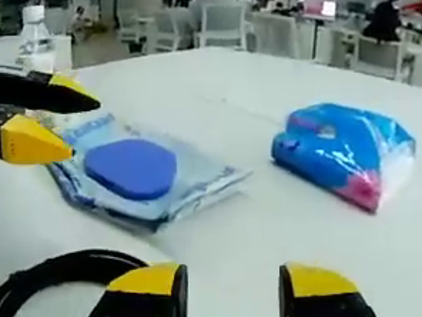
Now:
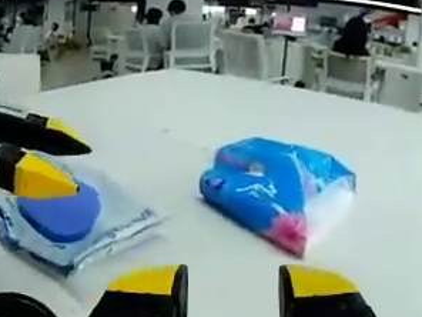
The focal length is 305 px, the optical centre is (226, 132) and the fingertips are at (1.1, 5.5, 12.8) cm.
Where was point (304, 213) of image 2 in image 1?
[378, 171]
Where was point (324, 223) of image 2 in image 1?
[393, 182]
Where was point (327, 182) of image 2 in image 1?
[394, 144]
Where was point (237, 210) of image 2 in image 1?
[310, 170]
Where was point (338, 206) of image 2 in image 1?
[402, 168]
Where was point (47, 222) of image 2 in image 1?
[121, 180]
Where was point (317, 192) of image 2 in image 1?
[387, 152]
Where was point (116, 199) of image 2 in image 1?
[192, 158]
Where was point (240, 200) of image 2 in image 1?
[313, 161]
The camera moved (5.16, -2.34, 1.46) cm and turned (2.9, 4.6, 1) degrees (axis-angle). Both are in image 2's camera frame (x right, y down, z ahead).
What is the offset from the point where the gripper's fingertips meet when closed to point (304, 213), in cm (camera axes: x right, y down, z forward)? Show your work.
Same point in image 1: (378, 171)
Lens distortion: too large to triangulate
Depth by eye ≈ 23.9 cm
Right of the camera ≈ 6.4 cm
Down from the camera ≈ 6.7 cm
Offset = (right, down, depth) - fingertips = (6.4, 6.7, 23.9) - (1.1, 5.5, 12.8) = (5.3, 1.2, 11.1) cm
Between the fingers? no
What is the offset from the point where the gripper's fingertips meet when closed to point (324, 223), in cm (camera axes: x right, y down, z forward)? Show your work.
Same point in image 1: (393, 182)
Lens distortion: too large to triangulate
Depth by eye ≈ 25.5 cm
Right of the camera ≈ 8.8 cm
Down from the camera ≈ 8.2 cm
Offset = (right, down, depth) - fingertips = (8.8, 8.2, 25.5) - (1.1, 5.5, 12.8) = (7.7, 2.7, 12.7) cm
Between the fingers? no
